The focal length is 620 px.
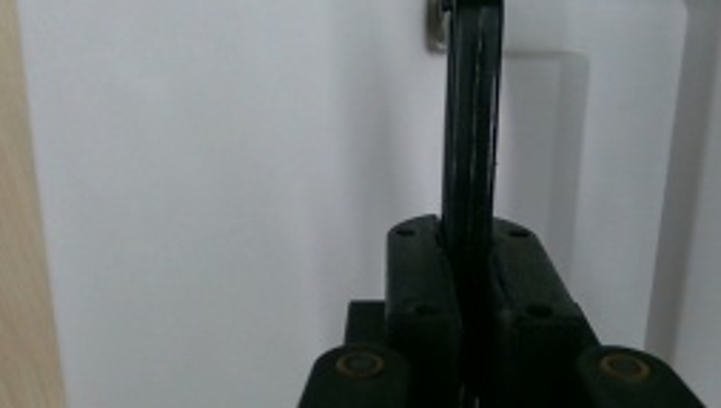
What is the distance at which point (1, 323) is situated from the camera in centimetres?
31.2

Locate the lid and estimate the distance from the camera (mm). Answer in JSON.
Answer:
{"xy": [220, 92], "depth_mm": 276}

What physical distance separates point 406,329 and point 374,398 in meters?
0.013

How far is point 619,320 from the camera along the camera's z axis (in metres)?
0.280

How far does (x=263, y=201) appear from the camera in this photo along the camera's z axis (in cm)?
28.6

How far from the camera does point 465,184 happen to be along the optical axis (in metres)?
0.091

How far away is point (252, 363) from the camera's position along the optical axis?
30.5 cm

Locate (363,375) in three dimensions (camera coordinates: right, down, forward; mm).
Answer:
(0, 20, 72)

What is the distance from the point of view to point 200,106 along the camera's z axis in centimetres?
27.9

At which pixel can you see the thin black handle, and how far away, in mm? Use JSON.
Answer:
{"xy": [471, 92], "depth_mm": 88}

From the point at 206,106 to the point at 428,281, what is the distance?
21.3 centimetres

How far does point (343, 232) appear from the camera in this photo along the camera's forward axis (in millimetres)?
285

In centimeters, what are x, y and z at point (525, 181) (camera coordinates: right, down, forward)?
(7.2, -1.0, 26.7)

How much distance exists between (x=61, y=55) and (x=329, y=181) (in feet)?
0.421

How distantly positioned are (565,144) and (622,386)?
0.208m

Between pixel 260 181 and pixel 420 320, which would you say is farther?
pixel 260 181

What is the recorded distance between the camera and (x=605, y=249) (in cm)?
27.3

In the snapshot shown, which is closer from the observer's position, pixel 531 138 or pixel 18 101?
pixel 531 138

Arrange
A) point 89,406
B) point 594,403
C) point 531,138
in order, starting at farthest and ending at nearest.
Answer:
point 89,406 > point 531,138 > point 594,403
